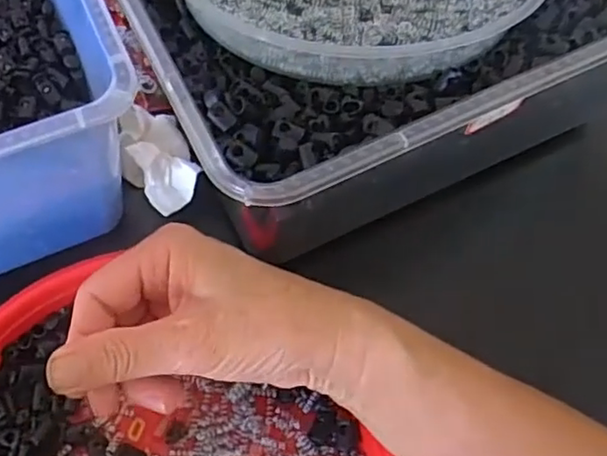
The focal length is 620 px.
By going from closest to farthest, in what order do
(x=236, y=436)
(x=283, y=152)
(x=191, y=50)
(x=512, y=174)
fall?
(x=283, y=152) → (x=236, y=436) → (x=191, y=50) → (x=512, y=174)

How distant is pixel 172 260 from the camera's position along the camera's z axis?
0.264 m

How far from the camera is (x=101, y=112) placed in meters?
0.243

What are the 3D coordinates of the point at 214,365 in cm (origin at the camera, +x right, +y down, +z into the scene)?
(-3.6, 5.4, 24.9)

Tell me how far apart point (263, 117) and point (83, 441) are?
189 millimetres

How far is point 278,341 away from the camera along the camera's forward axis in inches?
10.02

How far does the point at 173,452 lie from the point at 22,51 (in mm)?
252

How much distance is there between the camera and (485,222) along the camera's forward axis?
1.407 feet

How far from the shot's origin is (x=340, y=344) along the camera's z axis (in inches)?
10.40

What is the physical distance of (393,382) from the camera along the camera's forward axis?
27.3 cm

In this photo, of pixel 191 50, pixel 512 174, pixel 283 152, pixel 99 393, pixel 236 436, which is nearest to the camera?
pixel 99 393

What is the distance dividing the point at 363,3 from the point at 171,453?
0.274 m

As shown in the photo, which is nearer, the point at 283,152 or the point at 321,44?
the point at 283,152

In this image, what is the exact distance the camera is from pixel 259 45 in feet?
1.101

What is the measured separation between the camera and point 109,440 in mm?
317

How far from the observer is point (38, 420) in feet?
1.031

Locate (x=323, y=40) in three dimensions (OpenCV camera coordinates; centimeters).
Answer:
(1.1, -10.3, 34.0)

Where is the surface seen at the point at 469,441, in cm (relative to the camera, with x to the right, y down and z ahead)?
(7.1, 9.2, 28.8)

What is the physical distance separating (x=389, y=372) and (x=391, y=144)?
0.096 meters

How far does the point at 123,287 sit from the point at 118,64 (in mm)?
96

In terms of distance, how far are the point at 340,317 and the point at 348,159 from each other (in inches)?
2.67

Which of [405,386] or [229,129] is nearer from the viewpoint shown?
[405,386]

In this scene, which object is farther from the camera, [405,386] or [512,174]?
[512,174]
